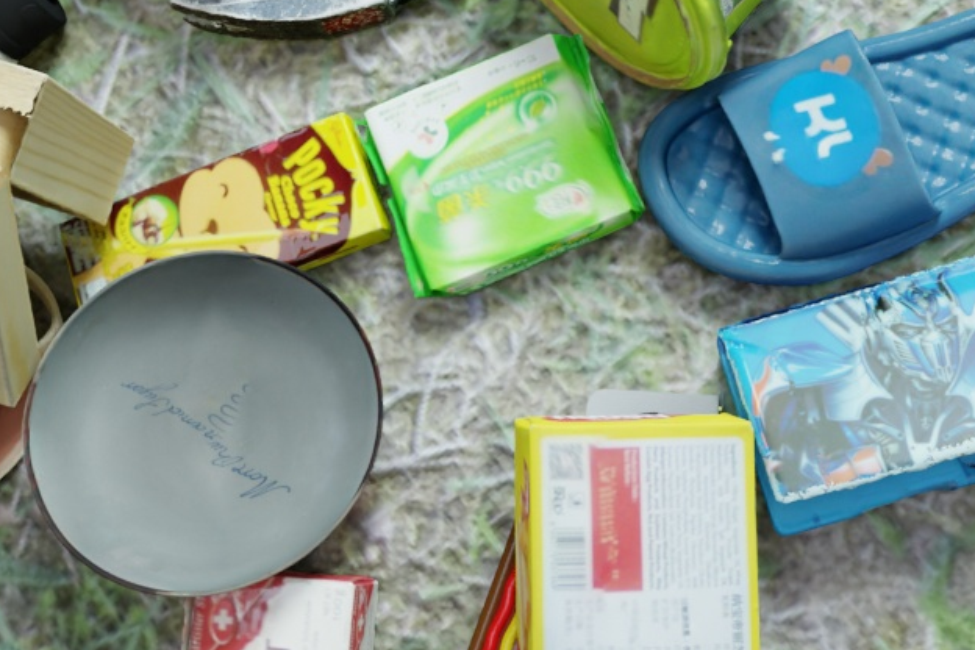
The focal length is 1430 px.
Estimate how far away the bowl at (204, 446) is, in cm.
63.0
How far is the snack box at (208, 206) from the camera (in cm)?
67.5
